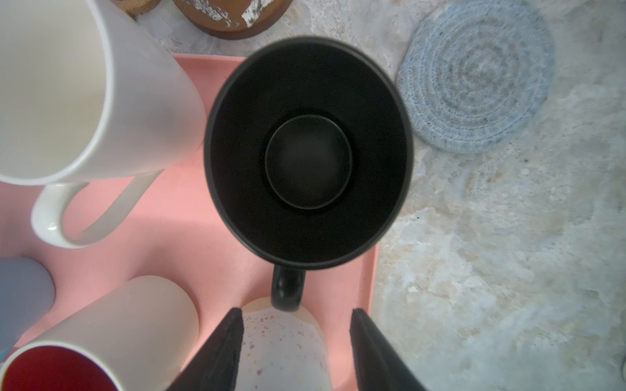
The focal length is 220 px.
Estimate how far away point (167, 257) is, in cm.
20.2
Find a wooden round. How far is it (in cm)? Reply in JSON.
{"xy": [231, 19], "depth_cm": 16.9}
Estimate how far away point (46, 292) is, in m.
0.20
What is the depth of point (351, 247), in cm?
9.2
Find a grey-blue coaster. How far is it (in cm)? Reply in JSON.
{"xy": [477, 72], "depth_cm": 16.8}
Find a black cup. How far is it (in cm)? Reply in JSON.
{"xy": [309, 140], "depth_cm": 17.6}
